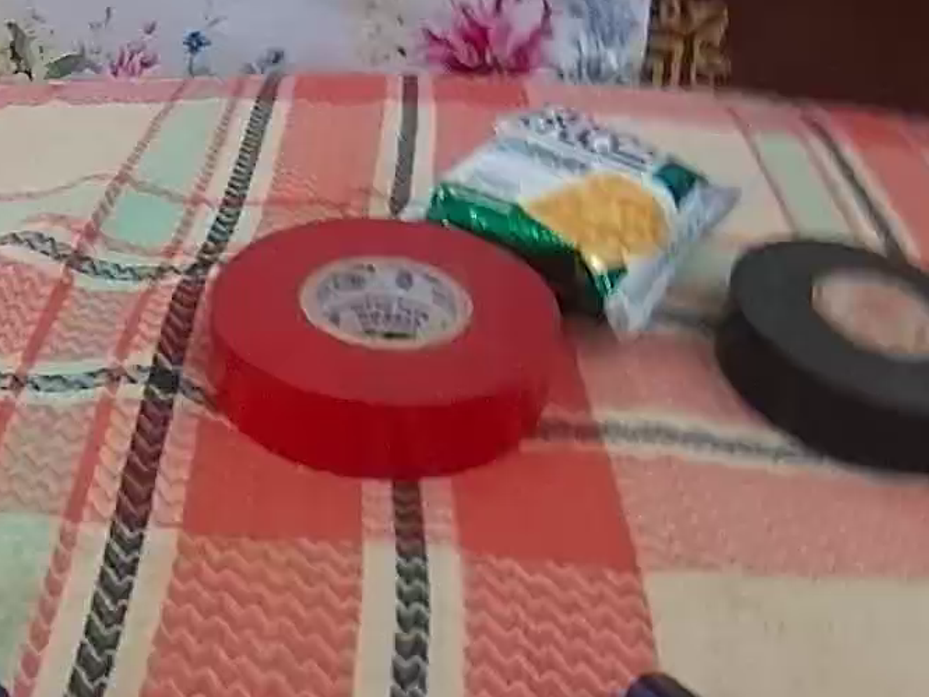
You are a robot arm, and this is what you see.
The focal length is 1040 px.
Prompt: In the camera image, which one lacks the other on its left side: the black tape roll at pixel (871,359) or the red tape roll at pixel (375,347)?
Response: the red tape roll

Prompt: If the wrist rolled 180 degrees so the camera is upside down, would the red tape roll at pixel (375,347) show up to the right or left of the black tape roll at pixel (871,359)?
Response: right

